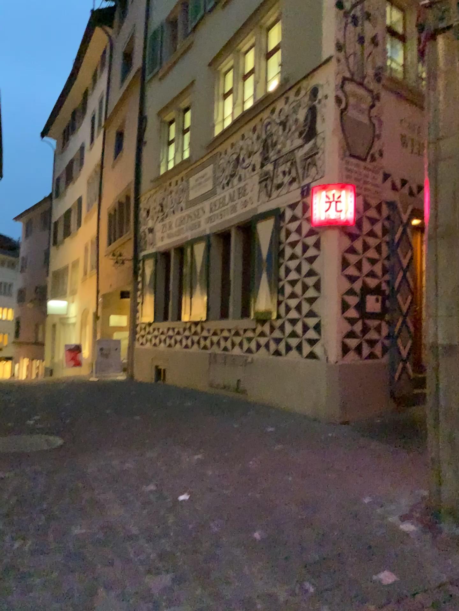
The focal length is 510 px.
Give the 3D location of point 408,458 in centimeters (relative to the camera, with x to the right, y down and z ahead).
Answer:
(154, 137, 434)

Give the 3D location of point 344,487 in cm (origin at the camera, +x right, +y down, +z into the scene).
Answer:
(85, 139, 373)

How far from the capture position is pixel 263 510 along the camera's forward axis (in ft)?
10.9

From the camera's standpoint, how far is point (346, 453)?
14.8 ft

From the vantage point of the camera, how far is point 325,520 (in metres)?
3.18

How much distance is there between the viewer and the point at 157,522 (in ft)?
10.2

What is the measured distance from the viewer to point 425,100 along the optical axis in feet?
11.5

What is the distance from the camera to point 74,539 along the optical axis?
283 cm

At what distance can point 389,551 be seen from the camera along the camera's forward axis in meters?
2.81

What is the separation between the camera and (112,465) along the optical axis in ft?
13.5

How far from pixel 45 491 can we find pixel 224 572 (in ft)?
5.16

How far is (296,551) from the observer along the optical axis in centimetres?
280

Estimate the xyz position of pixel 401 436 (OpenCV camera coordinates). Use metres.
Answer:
(1.69, 1.35, 4.95)

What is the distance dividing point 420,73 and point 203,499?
3.32 metres
